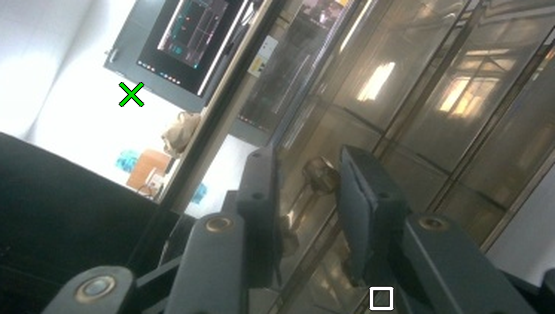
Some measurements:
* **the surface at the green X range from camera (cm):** 348.5
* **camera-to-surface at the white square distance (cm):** 13.2
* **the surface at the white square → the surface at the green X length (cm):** 379.8
